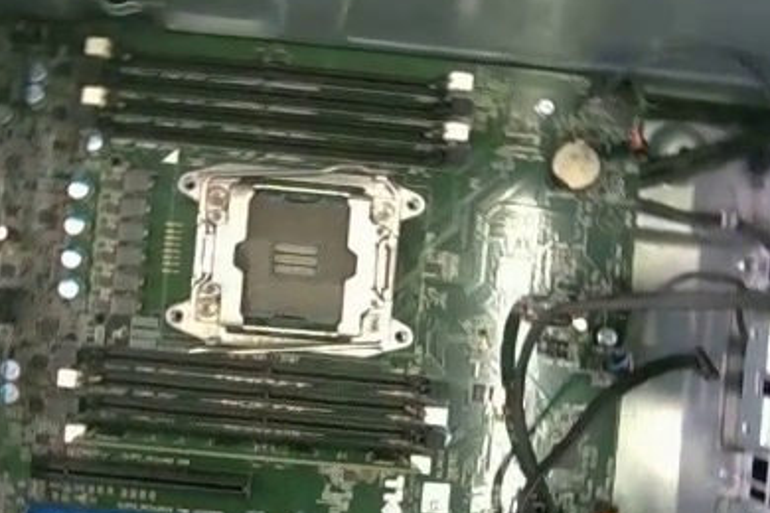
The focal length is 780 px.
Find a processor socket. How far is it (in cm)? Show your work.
Location: (295, 247)
Opposite edges: (194, 251), (392, 269)
Span in the image = √((392 − 194)² + (269 − 251)²) = 199 px
Real span ≈ 8.4 cm
Distance = focal length × real span ÷ span in the image = 780 × 8.4 ÷ 199 = 32.9 cm
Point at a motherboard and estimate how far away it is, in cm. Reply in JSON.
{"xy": [202, 277], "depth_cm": 33.0}
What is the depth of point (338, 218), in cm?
33.1
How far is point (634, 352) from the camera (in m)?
0.335
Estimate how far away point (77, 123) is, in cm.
33.2
